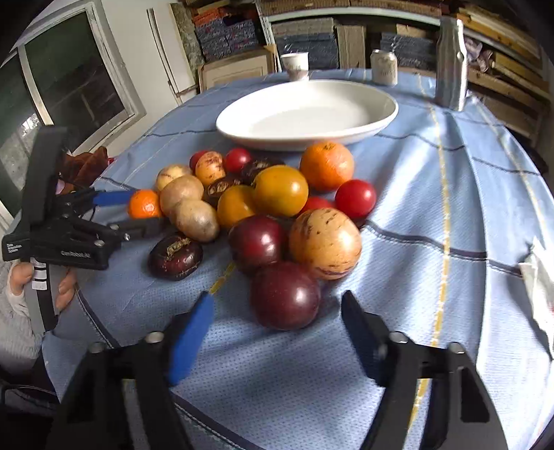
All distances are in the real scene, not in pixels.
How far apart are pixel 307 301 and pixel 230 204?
9.1 cm

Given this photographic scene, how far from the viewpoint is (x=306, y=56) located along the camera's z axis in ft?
1.447

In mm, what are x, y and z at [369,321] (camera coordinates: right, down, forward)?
(38, 40, 78)

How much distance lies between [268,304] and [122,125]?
5.137ft

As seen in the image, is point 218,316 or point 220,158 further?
point 220,158

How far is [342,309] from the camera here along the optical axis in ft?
0.346

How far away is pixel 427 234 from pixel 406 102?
0.324 m

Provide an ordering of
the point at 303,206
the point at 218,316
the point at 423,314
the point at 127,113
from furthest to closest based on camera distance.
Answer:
the point at 127,113 → the point at 303,206 → the point at 218,316 → the point at 423,314

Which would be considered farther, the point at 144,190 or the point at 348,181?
the point at 144,190

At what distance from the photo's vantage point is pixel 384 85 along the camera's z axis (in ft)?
1.303

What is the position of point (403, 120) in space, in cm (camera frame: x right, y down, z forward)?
(19.1, -16.2, 26.3)

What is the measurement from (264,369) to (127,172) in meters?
0.419

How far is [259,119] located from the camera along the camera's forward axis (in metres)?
0.322

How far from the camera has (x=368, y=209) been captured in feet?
0.492

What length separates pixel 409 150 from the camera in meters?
0.201

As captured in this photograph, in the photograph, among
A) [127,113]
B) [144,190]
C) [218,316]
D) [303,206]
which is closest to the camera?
[218,316]

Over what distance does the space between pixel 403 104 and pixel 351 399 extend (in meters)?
0.436

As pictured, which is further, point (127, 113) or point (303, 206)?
point (127, 113)

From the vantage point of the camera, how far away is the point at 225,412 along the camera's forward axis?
8.1cm

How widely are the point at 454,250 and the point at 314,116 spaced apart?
25.8 centimetres

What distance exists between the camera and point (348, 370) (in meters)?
0.092

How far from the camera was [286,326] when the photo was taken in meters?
0.102

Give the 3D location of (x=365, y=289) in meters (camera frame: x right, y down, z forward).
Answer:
(0.055, 0.040, 0.124)
